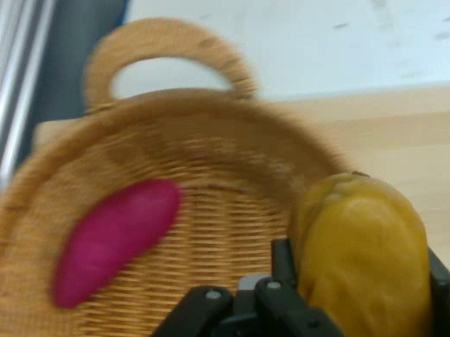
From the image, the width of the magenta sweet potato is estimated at 42 millimetres.
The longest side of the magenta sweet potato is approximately 104 millimetres.
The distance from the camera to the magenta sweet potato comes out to 357 millimetres.
